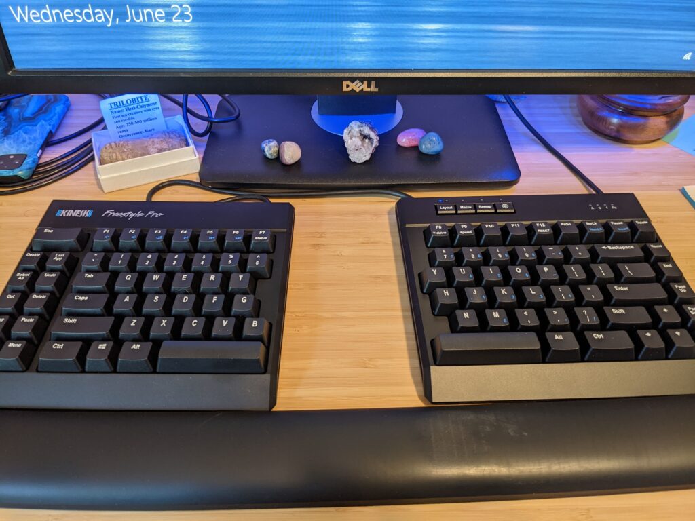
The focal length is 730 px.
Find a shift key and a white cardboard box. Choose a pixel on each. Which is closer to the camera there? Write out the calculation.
Shift key: at (83, 328), depth ≈ 46.5 cm
White cardboard box: at (146, 163), depth ≈ 59.5 cm
Comparison: 46.5 < 59.5
Closer to the camera: shift key
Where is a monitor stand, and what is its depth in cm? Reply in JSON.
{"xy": [330, 156], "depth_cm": 61.0}
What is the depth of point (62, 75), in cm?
55.8
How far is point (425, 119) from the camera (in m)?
0.647
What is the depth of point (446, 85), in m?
0.573
